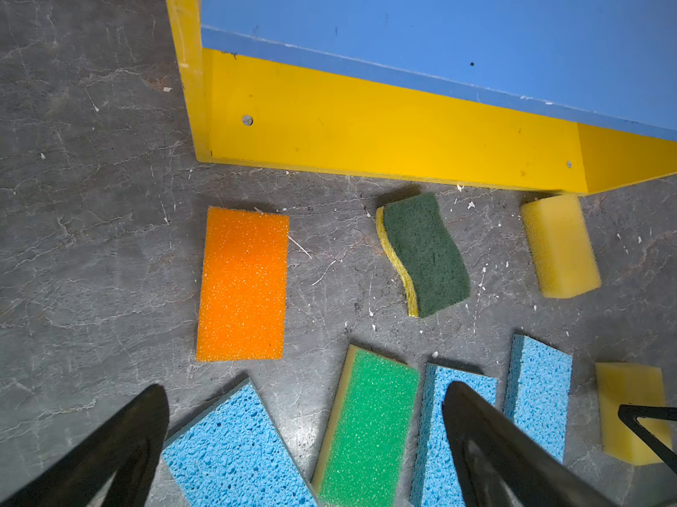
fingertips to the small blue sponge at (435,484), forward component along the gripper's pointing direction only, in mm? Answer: 76
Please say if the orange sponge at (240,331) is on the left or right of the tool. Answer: left
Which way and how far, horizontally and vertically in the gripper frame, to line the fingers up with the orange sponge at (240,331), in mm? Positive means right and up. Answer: -52, -74
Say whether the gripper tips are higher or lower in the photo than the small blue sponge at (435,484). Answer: Higher
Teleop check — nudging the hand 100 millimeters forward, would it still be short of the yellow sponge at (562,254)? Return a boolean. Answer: True
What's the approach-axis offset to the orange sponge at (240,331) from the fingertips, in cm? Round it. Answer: 11
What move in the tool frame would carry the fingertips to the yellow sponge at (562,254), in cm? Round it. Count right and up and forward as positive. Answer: 30, -7, 23
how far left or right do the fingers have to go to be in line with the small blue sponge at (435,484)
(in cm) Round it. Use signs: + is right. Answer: 12
